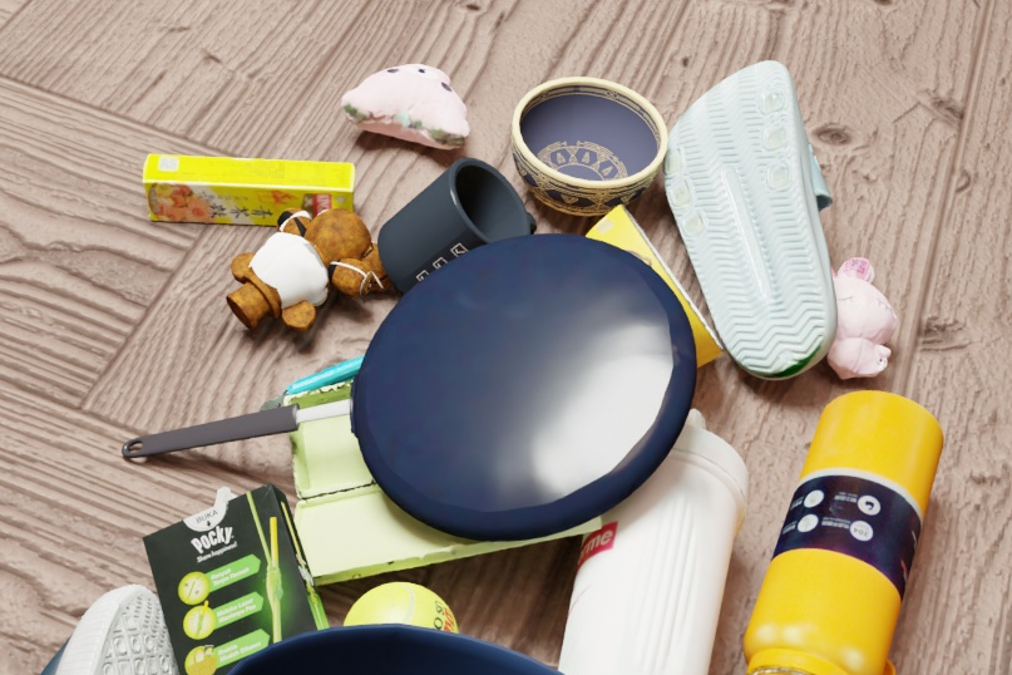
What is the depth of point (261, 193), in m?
0.812
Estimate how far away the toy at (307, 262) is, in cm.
78.1
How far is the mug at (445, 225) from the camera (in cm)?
78.6
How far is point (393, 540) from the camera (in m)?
0.651
